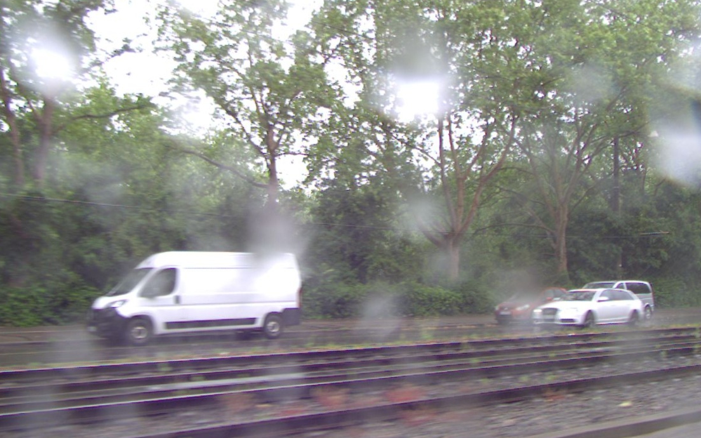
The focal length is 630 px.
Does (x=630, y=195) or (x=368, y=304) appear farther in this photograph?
(x=630, y=195)

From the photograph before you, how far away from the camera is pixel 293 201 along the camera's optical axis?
30102 mm

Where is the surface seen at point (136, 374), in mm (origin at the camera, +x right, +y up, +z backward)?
(-2845, -1981, -7943)

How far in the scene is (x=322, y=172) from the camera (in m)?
34.6

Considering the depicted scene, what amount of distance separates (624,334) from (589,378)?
7.19 m

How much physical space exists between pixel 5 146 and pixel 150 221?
508 cm

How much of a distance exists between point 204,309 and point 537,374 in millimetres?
9789

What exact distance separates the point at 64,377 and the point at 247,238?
16699 mm

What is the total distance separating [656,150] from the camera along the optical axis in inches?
1404

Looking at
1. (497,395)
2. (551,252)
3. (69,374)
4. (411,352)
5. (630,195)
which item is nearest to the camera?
(497,395)

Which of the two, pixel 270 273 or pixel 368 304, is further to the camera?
pixel 368 304

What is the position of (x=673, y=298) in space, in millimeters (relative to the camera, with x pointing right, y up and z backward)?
(22531, -5446, -45864)

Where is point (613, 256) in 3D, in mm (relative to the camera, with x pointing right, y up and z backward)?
(17036, -2456, -42487)

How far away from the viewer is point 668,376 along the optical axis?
9.71m

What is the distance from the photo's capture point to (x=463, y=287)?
104 feet

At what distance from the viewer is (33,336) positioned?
15.6 metres

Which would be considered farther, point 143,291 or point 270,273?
point 270,273

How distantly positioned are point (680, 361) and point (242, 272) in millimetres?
11042

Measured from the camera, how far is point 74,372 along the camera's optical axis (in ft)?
28.6

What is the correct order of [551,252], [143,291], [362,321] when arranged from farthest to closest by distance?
[551,252]
[362,321]
[143,291]

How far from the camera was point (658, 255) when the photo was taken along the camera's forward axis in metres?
46.3

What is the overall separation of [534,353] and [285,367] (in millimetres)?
4934

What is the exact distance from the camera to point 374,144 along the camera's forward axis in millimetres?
36869
